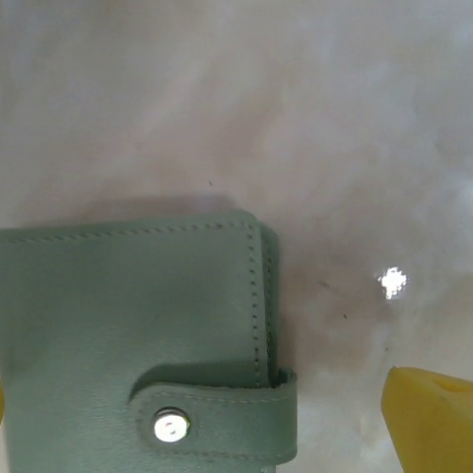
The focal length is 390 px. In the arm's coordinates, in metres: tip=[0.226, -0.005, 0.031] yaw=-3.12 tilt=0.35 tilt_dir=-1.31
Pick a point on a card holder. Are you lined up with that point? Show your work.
Card holder: pixel (136, 327)
Going straight down, the gripper lands at: (195, 372)
Gap right in the image ≈ -0.016 m
Gap up in the image ≈ 0.012 m
Image right, in the arm's axes = (cos(yaw), sin(yaw)) = (cos(-3.12), sin(-3.12)) = (-1.000, -0.022)
Image up, in the arm's axes = (-sin(yaw), cos(yaw)) = (0.022, -1.000)
Move = gap right * image right + gap up * image up = -0.016 * (-1.000, -0.022) + 0.012 * (0.022, -1.000) = (0.016, -0.012) m
Goal = tip + move = (0.226, -0.005) + (0.016, -0.012) = (0.242, -0.017) m
Distance to move = sqrt(0.016^2 + (-0.012)^2) = 0.02000 m
Lined up (within 0.02 m)? 0.02000 >= 0.02, so no
